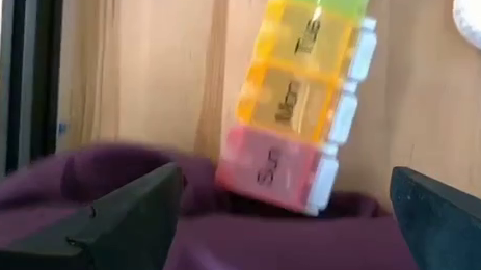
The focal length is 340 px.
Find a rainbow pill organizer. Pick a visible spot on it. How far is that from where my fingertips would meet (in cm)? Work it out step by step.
Where the fingertips would meet: at (293, 183), depth ≈ 11.0 cm
Rainbow pill organizer: at (306, 81), depth ≈ 15.5 cm
Ahead = object depth − fingertip depth = 15.5 − 11.0 = 4.5 cm
Right of the fingertips ≈ 1.1 cm
Down from the fingertips ≈ -3.9 cm
Distance = √(ahead² + right² + down²) = √(4.5² + 1.1² + (-3.9)²) = 6.1 cm
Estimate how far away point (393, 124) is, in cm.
18.3
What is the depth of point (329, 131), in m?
0.155
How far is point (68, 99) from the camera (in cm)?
19.1
